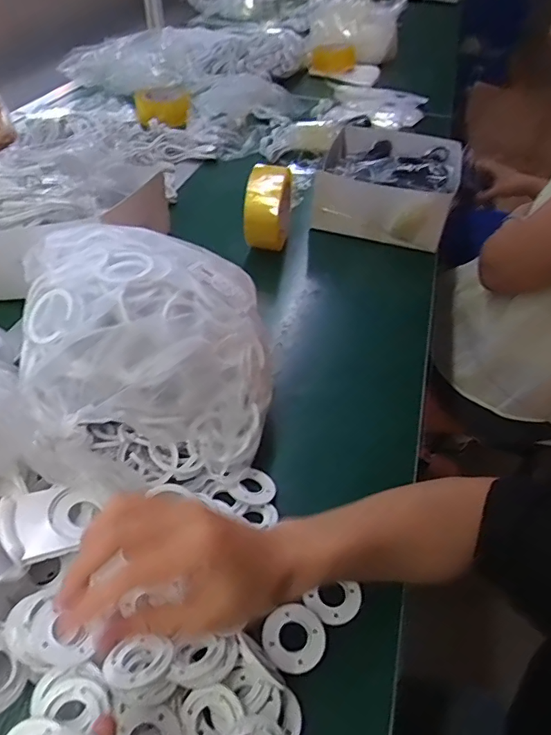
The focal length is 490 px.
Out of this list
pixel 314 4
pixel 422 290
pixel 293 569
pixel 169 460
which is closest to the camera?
pixel 293 569

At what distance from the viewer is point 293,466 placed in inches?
21.12

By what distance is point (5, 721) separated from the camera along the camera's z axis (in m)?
0.32

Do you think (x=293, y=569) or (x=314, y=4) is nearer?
(x=293, y=569)

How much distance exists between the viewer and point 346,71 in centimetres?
123.6

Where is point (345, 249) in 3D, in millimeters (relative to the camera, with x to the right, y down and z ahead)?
(108, -181, 757)

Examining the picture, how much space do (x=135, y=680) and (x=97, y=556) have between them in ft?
0.34

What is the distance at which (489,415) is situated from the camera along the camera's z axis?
783 mm

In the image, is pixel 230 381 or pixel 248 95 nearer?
pixel 230 381

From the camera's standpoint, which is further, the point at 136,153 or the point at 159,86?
the point at 159,86

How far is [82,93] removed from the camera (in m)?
1.03

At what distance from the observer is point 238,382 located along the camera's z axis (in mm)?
447

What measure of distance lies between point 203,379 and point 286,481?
6.66 inches

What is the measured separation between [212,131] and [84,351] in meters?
0.70

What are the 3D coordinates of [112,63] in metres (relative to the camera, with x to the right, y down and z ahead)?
(-0.356, -0.665, 1.081)

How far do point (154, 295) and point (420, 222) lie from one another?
1.373 ft

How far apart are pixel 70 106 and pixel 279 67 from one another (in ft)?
1.68

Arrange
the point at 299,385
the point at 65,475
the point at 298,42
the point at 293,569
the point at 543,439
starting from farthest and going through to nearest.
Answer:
the point at 298,42, the point at 543,439, the point at 299,385, the point at 65,475, the point at 293,569

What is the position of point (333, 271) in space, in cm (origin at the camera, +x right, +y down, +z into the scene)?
(9.0, -14.8, 76.3)

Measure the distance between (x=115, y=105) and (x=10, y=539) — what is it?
95.4 cm

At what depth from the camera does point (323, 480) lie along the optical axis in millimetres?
537

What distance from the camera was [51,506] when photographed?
1.261ft

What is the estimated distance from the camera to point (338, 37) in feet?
3.94
